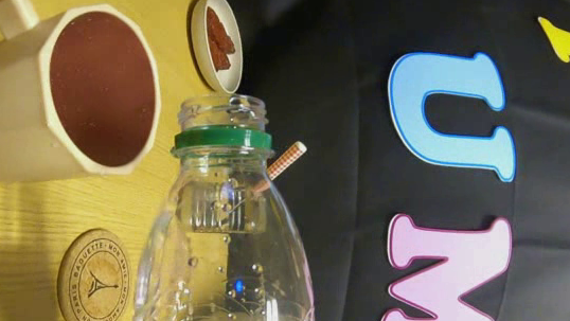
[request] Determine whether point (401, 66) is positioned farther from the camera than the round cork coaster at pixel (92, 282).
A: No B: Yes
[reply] B
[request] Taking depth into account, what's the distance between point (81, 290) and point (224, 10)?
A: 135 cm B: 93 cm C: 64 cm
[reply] C
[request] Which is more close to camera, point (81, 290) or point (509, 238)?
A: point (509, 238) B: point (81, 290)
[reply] B
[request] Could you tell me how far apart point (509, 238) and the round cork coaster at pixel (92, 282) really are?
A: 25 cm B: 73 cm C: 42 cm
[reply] B
